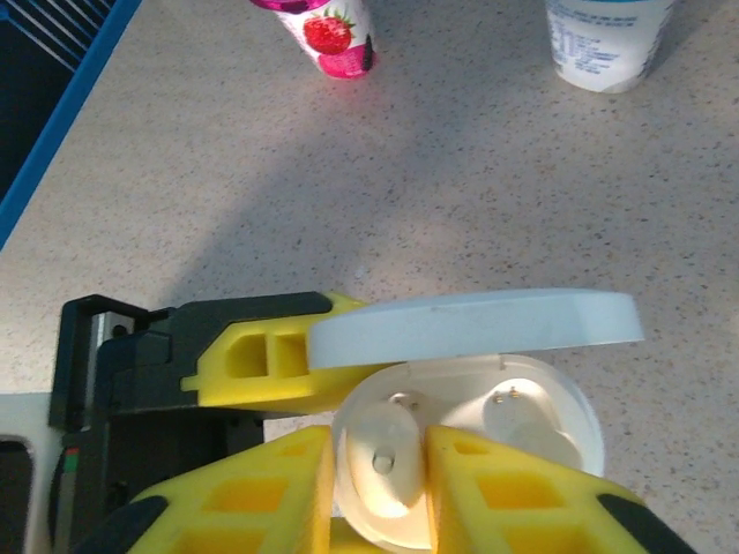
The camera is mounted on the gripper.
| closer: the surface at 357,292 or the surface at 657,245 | The surface at 657,245. |
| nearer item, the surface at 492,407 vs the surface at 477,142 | The surface at 492,407. |
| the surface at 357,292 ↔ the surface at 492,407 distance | 24.9 cm. |
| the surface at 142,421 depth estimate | 11.1 cm. |
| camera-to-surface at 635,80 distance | 30.7 cm. |
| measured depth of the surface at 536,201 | 31.5 cm. |
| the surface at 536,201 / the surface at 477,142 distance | 6.9 cm. |
